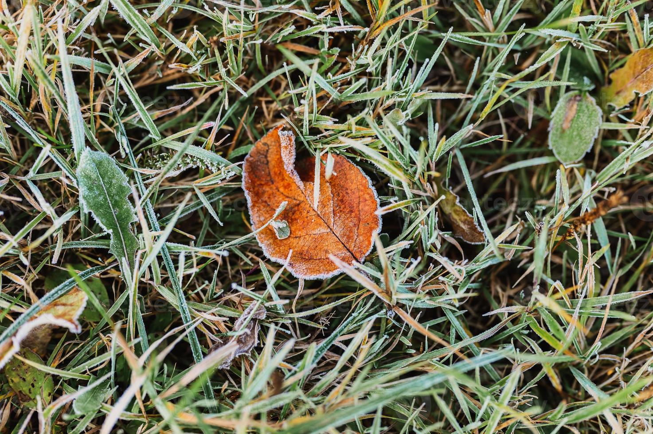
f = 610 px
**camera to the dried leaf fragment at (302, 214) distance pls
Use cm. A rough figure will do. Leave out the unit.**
23

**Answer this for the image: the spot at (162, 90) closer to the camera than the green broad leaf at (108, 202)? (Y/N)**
N

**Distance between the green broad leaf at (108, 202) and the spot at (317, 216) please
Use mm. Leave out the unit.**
76

